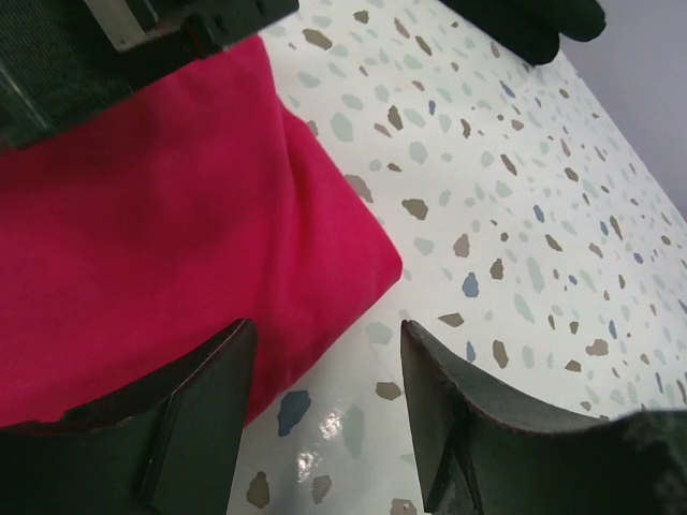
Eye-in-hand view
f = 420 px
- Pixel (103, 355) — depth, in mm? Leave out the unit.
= 127
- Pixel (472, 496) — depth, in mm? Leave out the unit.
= 69
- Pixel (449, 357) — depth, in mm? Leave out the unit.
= 106
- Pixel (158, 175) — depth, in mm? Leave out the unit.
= 153
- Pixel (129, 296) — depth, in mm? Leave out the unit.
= 135
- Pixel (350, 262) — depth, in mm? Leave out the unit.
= 182
